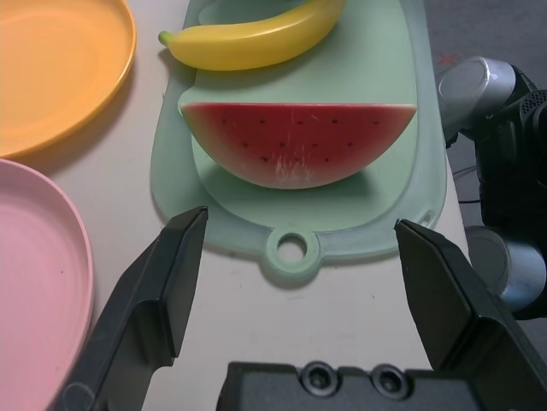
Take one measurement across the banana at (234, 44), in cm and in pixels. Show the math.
True size: about 13.8 cm
Edge pixels: (175, 57), (335, 22)
Apparent size = sqrt((335 - 175)^2 + (57 - 22)^2) = 164 px
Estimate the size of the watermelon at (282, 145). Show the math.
True size: about 11.1 cm
Edge pixels: (200, 145), (388, 147)
Apparent size = sqrt((388 - 200)^2 + (147 - 145)^2) = 188 px
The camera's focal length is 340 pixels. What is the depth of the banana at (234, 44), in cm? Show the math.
Depth = focal length * true size / apparent size = 340 * 13.8 / 164 = 28.6 cm
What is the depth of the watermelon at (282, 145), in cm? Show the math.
Depth = focal length * true size / apparent size = 340 * 11.1 / 188 = 20.1 cm
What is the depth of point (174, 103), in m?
0.277
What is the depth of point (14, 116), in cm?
26.6
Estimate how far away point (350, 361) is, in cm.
20.0
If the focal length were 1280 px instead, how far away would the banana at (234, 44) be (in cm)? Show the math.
Depth = focal length * true size / apparent size = 1280 * 13.8 / 164 = 107.7 cm
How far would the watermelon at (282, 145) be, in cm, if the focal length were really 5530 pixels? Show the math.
Depth = focal length * true size / apparent size = 5530 * 11.1 / 188 = 326.5 cm
